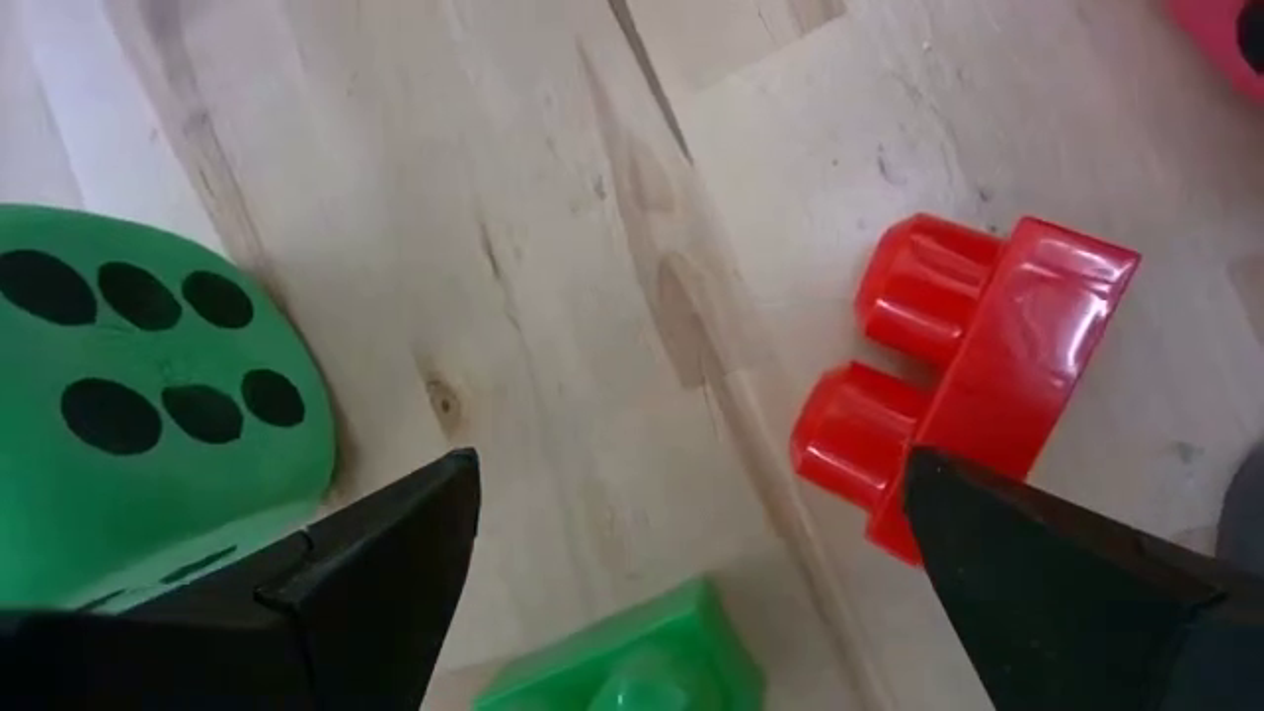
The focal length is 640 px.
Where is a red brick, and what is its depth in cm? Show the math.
Position in the image: (970, 366)
Edge pixels: (867, 537), (1026, 217)
Span in pixels = √((1026 - 867)² + (537 - 217)²) = 357 px
Physical span ≈ 6.1 cm
Depth = focal length × physical span / span in pixels = 640 × 6.1 / 357 = 10.9 cm
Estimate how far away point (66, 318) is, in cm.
12.1
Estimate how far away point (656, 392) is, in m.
0.15
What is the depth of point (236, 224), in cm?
18.2
